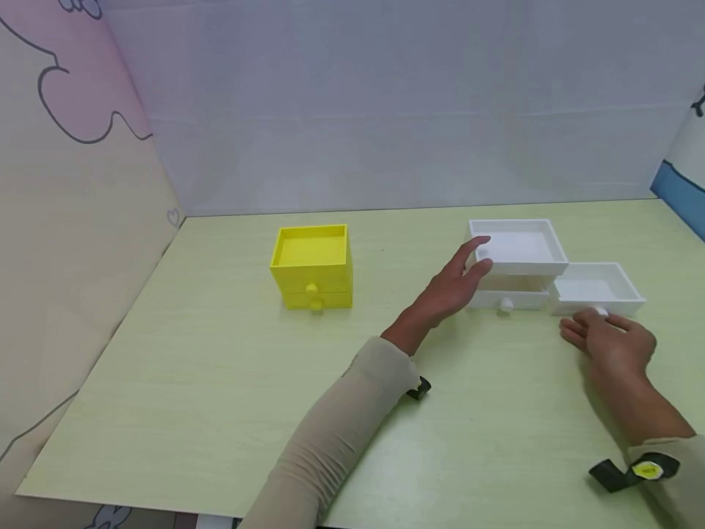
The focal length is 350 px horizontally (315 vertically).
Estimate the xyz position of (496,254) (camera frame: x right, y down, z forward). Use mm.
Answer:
(193, -14, 486)

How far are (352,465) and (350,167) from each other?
19.92 inches

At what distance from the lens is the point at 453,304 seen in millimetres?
438

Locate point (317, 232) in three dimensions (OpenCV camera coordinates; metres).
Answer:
(-0.056, -0.056, 0.549)

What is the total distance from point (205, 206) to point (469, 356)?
0.64 metres

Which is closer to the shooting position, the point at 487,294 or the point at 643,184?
the point at 487,294

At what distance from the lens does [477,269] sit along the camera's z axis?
1.527 feet

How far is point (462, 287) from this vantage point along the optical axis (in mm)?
445

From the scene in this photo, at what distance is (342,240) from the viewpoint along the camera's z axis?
534 mm

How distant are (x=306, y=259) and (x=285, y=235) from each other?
73 mm

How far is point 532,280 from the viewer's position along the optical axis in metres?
0.52

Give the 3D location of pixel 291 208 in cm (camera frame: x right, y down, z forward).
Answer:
(-12.6, -12.7, 71.4)

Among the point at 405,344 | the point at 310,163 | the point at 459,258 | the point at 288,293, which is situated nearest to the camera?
the point at 405,344

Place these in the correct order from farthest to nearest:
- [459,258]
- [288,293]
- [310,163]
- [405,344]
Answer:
[310,163]
[288,293]
[459,258]
[405,344]

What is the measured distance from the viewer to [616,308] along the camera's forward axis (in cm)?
50.9

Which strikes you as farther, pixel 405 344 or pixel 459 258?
pixel 459 258

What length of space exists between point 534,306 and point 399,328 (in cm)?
23.4

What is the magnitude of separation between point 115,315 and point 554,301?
0.70m

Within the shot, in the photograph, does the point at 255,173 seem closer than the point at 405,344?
No

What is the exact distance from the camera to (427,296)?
45.0cm

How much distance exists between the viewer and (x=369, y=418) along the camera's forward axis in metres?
0.39

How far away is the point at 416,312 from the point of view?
1.441 ft

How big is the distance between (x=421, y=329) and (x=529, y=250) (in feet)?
0.65
